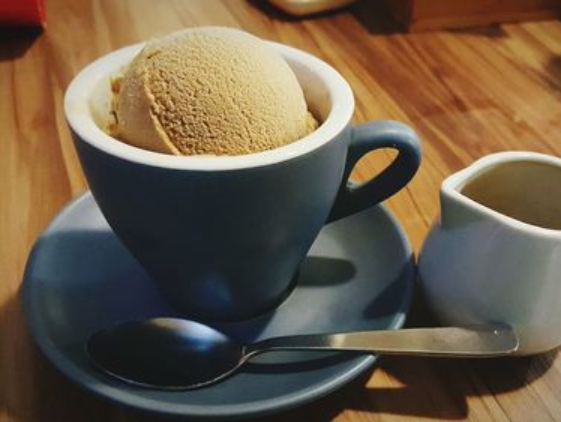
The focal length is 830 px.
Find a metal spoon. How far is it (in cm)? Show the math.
Pixel: (224, 355)
Edge pixels: (89, 355), (515, 340)
Size in pixels = √((515 − 89)² + (355 − 340)²) = 426 px
Physical size ≈ 13.5 cm
Distance = focal length × physical size ÷ size in pixels = 830 × 13.5 ÷ 426 = 26.3 cm
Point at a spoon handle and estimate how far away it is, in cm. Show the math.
Pixel: (401, 343)
Edge pixels: (245, 349), (515, 340)
Size in pixels = √((515 − 245)² + (349 − 340)²) = 270 px
Physical size ≈ 8.6 cm
Distance = focal length × physical size ÷ size in pixels = 830 × 8.6 ÷ 270 = 26.4 cm
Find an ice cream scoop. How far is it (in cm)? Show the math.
Pixel: (209, 96)
Edge pixels: (116, 93), (303, 98)
Size in pixels = √((303 − 116)² + (98 − 93)²) = 187 px
Physical size ≈ 6.0 cm
Distance = focal length × physical size ÷ size in pixels = 830 × 6.0 ÷ 187 = 26.6 cm
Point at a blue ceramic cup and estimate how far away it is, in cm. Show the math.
Pixel: (233, 198)
Edge pixels: (98, 201), (413, 174)
Size in pixels = √((413 − 98)² + (201 − 174)²) = 316 px
Physical size ≈ 10.0 cm
Distance = focal length × physical size ÷ size in pixels = 830 × 10.0 ÷ 316 = 26.3 cm
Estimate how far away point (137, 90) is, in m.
0.266
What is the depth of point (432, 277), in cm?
28.3
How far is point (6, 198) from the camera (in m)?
0.351
